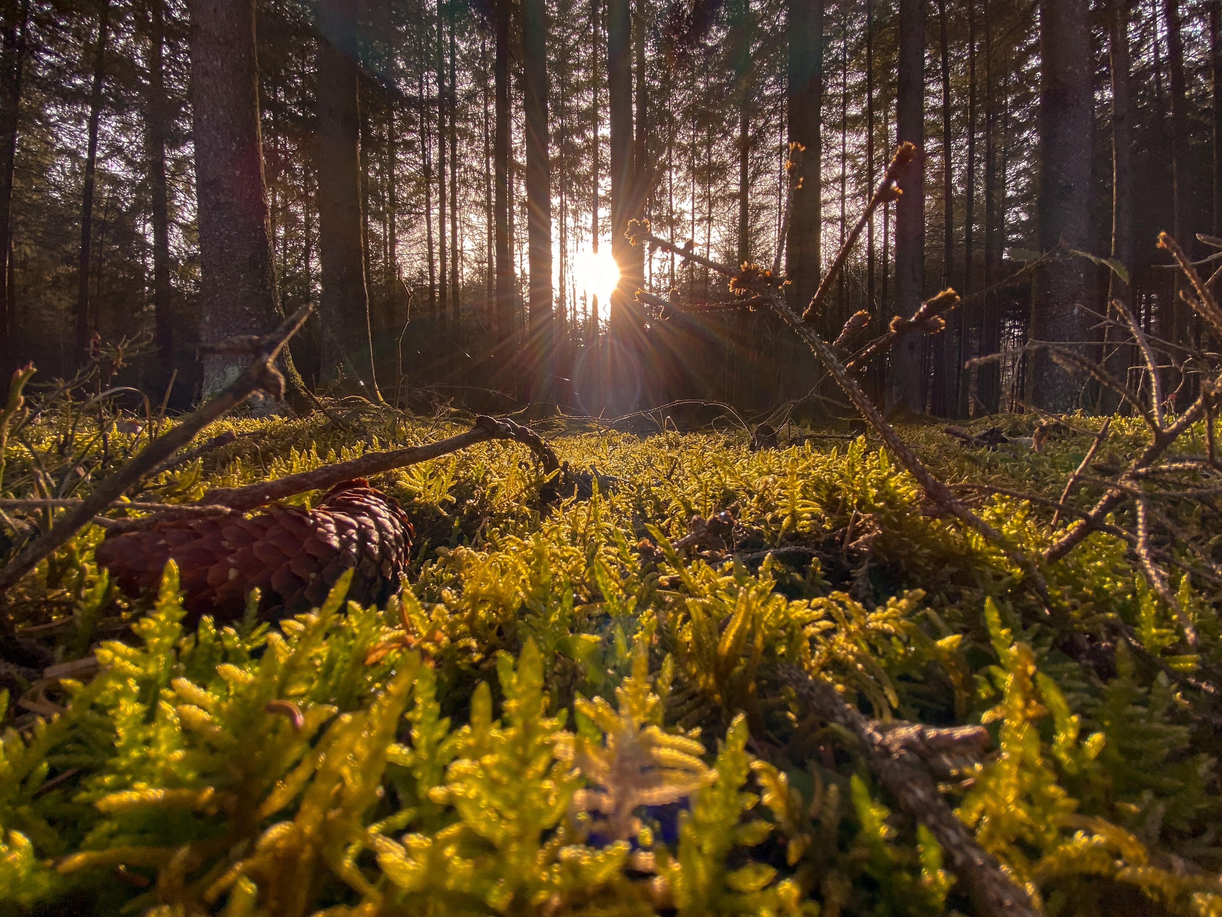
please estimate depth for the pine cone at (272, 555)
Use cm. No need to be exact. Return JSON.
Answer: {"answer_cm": 23}
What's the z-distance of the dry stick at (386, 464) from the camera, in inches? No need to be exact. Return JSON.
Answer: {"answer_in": 10}
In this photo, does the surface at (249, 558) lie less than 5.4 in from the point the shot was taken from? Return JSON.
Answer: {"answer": false}
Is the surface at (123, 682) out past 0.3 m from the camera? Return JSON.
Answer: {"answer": false}
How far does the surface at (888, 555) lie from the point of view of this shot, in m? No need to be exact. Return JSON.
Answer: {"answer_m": 0.25}
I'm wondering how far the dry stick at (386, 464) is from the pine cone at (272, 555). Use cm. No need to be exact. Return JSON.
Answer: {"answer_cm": 5}
